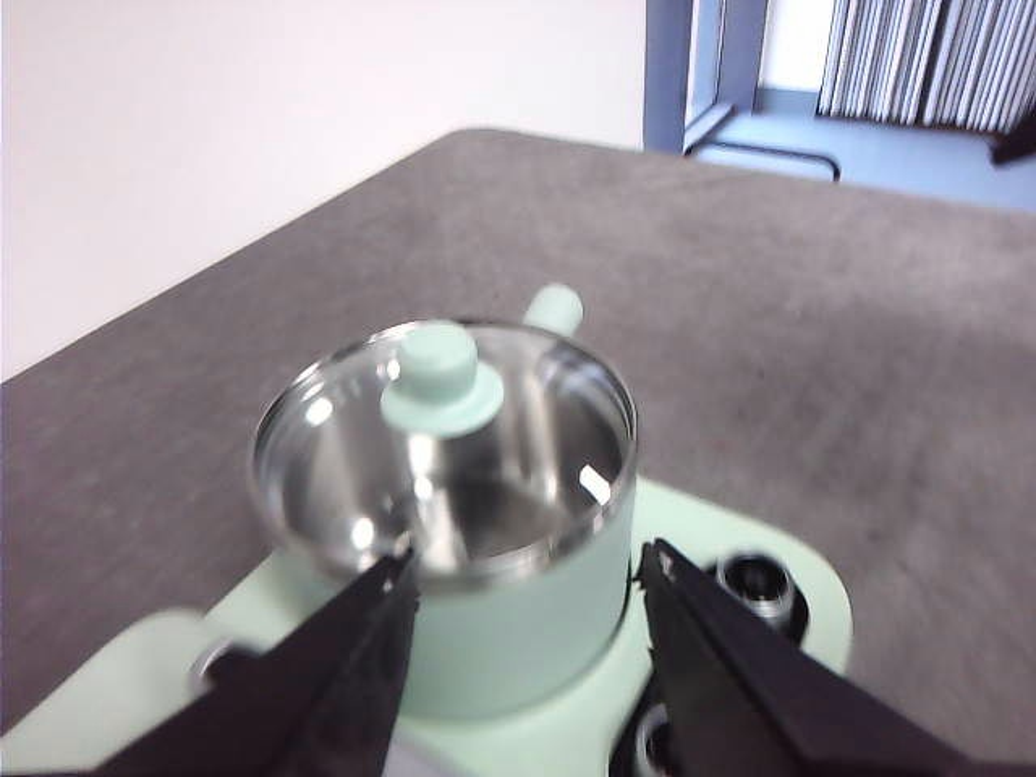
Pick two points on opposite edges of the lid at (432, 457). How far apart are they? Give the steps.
Actual span ≈ 15.1 cm
Endpoints: (258, 502), (631, 406)
Apparent span = √((631 - 258)² + (502 - 406)²) = 385 px
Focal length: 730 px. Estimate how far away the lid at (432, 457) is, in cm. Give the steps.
Distance from the camera = focal length · actual span / apparent span = 730 · 15.1 / 385 = 28.6 cm
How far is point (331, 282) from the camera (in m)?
0.700
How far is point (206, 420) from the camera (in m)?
0.546
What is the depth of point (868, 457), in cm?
48.4
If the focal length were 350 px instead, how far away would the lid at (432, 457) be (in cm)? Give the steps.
Distance from the camera = focal length · actual span / apparent span = 350 · 15.1 / 385 = 13.7 cm
